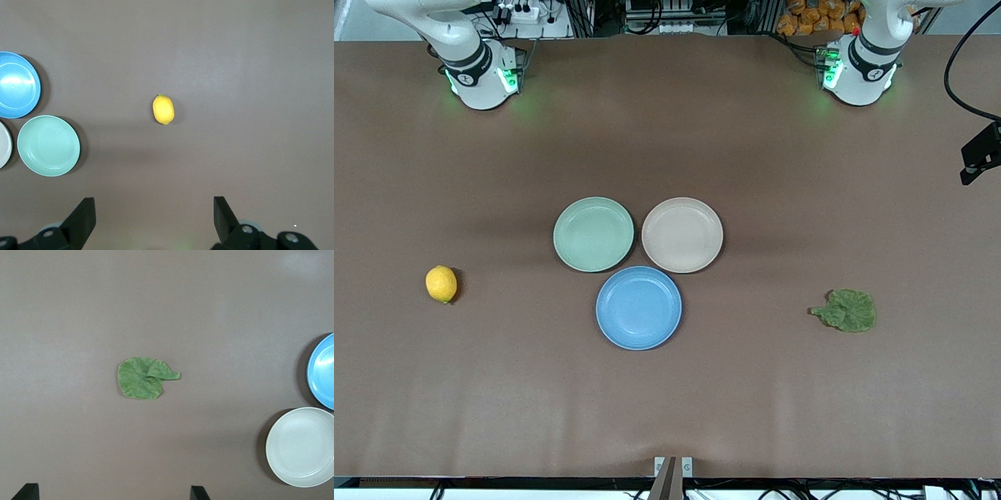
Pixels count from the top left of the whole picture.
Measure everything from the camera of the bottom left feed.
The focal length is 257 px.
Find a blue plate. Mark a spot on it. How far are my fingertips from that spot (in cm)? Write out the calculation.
Where the fingertips would meet: pixel (114, 498), depth ≈ 16.4 cm
Blue plate: pixel (328, 371), depth ≈ 62.3 cm
Forward = object depth - fingertip depth = 62.3 - 16.4 = 45.9 cm
Right of the fingertips ≈ 49.5 cm
Down from the fingertips ≈ -13.7 cm
Total distance = √(forward² + right² + down²) = √(45.9² + 49.5² + (-13.7)²) = 68.9 cm
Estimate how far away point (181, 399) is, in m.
0.632
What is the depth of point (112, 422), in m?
0.634
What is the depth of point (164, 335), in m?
0.622
